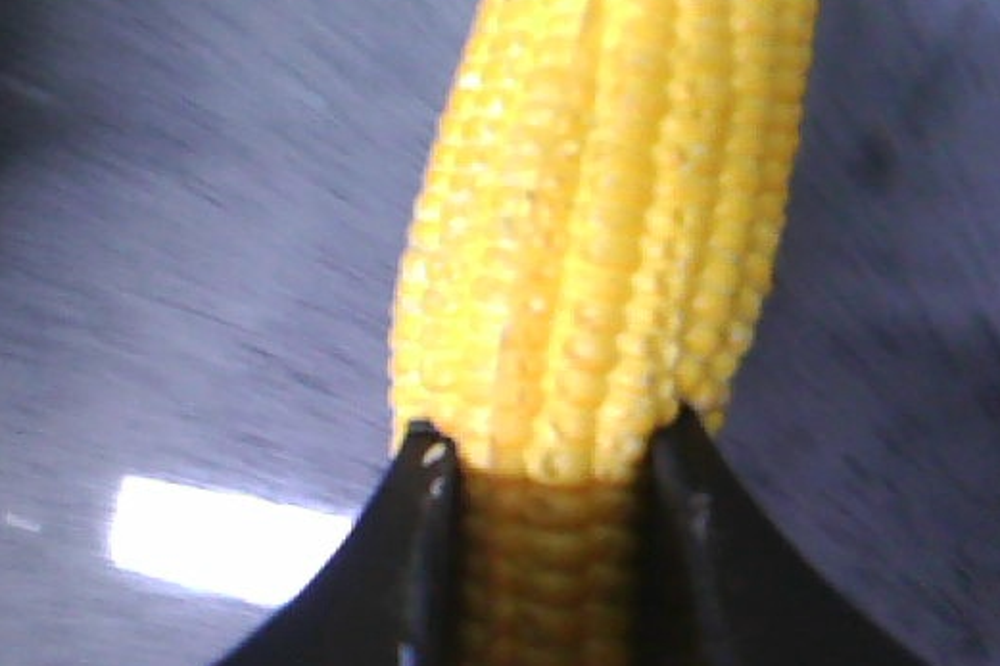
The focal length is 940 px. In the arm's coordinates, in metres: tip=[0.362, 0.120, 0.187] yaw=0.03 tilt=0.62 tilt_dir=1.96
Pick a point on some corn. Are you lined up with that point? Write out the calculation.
Corn: at (592, 238)
Going straight down, the gripper lands at: (618, 463)
Gap right in the image ≈ 0.013 m (as if seen from straight overhead; perspective puts the point's pixel left of the landing spot)
Gap up in the image ≈ 0.027 m
Image right, in the arm's axes = (cos(yaw), sin(yaw)) = (cos(0.03), sin(0.03)) = (1.000, 0.030)
Image up, in the arm's axes = (-sin(yaw), cos(yaw)) = (-0.030, 1.000)
Move = gap right · image right + gap up · image up = 0.013 · (1.000, 0.030) + 0.027 · (-0.030, 1.000) = (0.012, 0.027) m
New position = tip + move = (0.362, 0.120) + (0.012, 0.027) = (0.374, 0.147) m
Distance to move = √(0.012² + 0.027²) = 0.030 m
Lined up (within 0.02 m)? 0.030 ≥ 0.02, so no
